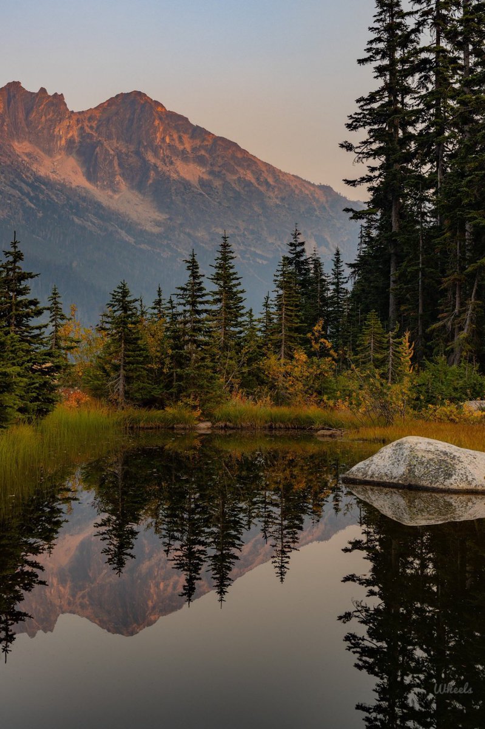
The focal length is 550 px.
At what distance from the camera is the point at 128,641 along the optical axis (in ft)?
15.8

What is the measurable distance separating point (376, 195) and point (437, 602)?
1502 inches

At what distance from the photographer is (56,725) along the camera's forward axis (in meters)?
3.56

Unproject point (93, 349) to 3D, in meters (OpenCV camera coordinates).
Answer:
(-7.28, -0.73, 26.86)

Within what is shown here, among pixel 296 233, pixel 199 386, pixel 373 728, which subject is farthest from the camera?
pixel 296 233

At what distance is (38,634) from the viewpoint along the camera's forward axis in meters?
4.84

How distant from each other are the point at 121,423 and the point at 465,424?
514 inches

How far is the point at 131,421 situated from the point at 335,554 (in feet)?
58.6

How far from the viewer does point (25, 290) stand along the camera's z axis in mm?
15664

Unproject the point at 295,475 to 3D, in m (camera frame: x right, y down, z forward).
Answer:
(1.17, 2.47, 12.15)

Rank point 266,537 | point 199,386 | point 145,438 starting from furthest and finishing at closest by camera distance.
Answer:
1. point 199,386
2. point 145,438
3. point 266,537

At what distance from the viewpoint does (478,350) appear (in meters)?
27.6

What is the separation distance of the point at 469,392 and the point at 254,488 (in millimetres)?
11771

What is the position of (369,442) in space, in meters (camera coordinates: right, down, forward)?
(4.06, 2.49, 17.55)

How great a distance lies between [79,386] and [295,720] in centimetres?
2370

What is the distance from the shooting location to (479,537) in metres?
7.24

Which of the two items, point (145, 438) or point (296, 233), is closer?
point (145, 438)

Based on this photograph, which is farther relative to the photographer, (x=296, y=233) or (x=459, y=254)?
(x=296, y=233)

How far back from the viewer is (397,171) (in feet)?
122

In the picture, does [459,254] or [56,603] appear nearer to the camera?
[56,603]

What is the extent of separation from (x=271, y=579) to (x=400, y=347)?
16.2 m

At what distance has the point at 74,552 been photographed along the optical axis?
687cm

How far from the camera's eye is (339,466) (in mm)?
13438
